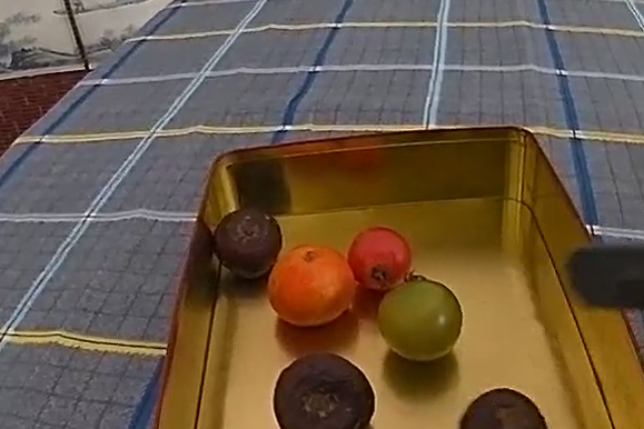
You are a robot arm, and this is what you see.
Is the green fruit @ (420, 318) too wide for fingers limited to a 85 mm opening? True or false?
=> False
Relative to the red fruit @ (378, 257), where is the green fruit @ (420, 318) along the camera's left/right, up/down and forward/back axes? Measure in millimeters. Positive means left and up and forward.
=> (-11, -28, -40)
